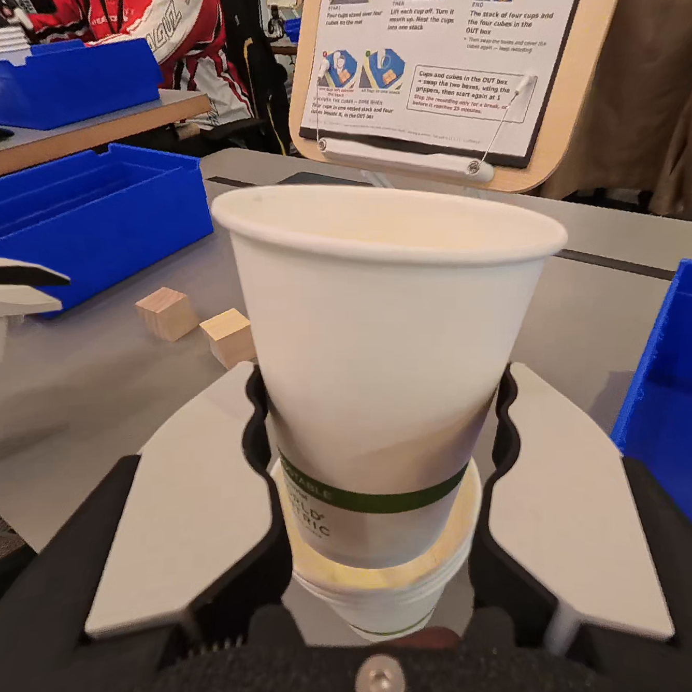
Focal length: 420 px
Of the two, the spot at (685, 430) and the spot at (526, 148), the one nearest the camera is the spot at (685, 430).
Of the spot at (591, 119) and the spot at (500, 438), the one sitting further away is the spot at (591, 119).
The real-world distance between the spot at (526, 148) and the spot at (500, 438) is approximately 16 inches.
